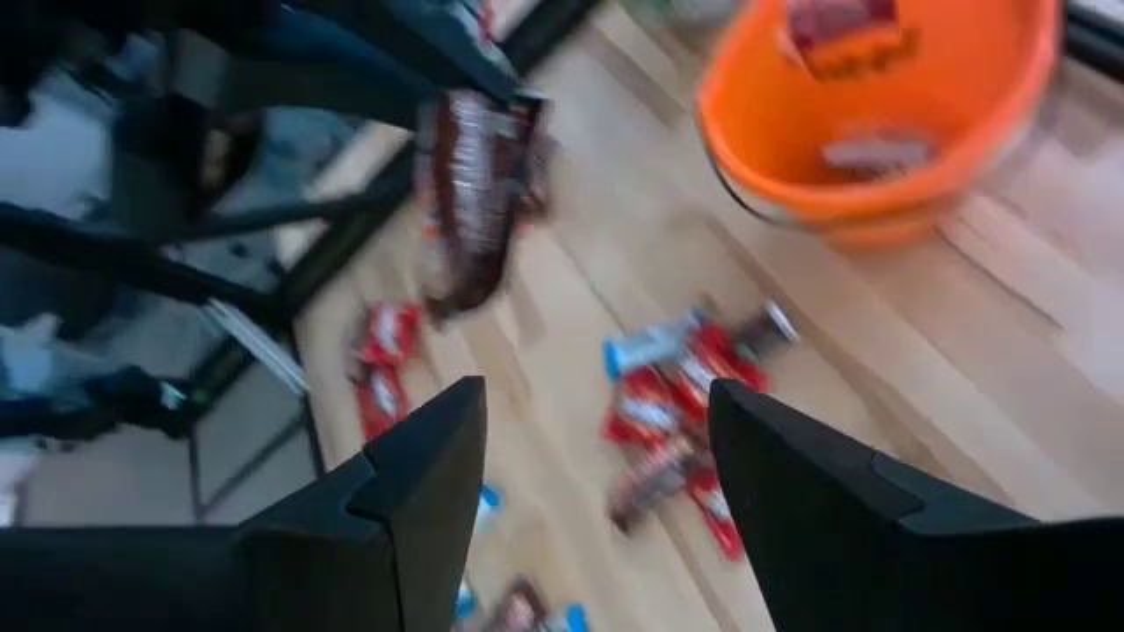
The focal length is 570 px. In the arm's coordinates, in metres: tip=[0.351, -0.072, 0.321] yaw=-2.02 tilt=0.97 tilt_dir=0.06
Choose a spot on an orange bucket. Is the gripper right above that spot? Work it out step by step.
Orange bucket: at (879, 106)
Where the gripper would land: (881, 527)
Offset right in the picture: about 0.063 m
Offset up in the picture: about 0.276 m
Picture right, in the arm's axes = (cos(yaw), sin(yaw)) = (cos(-2.02), sin(-2.02)) = (-0.434, -0.901)
Picture up, in the arm's axes = (-sin(yaw), cos(yaw)) = (0.901, -0.434)
Move = offset right * picture right + offset up * picture up = 0.063 * (-0.434, -0.901) + 0.276 * (0.901, -0.434) = (0.221, -0.177) m
New position = tip + move = (0.351, -0.072) + (0.221, -0.177) = (0.572, -0.249) m
Distance to move = sqrt(0.221^2 + (-0.177)^2) = 0.283 m
Lined up (within 0.02 m)? 0.283 >= 0.02, so no
